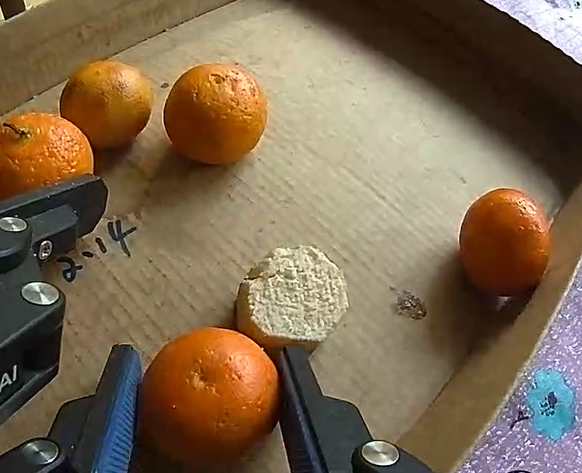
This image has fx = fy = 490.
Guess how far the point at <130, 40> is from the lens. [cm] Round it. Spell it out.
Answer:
Twenty-one centimetres
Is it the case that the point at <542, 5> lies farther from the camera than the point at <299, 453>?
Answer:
Yes
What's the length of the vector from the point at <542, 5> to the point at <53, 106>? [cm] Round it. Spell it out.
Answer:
Thirty-five centimetres
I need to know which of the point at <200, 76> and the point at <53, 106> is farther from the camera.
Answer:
The point at <53, 106>
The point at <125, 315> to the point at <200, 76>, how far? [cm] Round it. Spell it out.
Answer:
Eight centimetres
